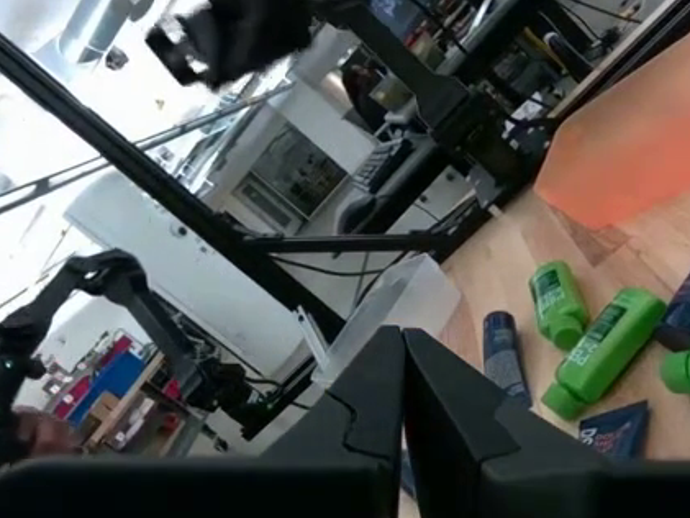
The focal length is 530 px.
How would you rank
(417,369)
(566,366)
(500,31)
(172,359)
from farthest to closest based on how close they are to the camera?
(500,31)
(172,359)
(566,366)
(417,369)

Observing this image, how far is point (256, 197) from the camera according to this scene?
5.242 metres

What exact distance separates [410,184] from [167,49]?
2.636 ft

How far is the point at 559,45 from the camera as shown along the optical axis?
1.485 meters

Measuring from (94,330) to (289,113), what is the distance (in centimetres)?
270.2

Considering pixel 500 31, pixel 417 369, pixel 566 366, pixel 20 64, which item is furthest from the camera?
pixel 500 31

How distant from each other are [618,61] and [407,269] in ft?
1.315

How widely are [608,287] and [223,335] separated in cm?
496.0

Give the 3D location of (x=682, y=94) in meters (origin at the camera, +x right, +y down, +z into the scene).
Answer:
(0.289, -0.141, 0.445)

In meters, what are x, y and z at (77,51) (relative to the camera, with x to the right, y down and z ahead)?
(-2.133, -1.656, 4.221)

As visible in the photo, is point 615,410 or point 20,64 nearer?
point 615,410

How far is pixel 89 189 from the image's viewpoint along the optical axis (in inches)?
193.51

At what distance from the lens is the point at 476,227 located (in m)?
0.759

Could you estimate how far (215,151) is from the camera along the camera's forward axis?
5.178 metres

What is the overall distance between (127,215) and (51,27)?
1691mm

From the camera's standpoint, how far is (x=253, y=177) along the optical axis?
5.233 metres

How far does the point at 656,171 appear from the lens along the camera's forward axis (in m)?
0.423

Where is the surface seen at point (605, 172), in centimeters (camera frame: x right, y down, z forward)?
(22.2, -7.3, 44.6)

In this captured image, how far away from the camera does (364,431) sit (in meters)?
0.063

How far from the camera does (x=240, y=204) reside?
5.220 metres

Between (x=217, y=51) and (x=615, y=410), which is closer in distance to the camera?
(x=615, y=410)

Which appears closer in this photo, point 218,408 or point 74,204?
point 218,408

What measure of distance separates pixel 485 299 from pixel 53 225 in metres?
4.999
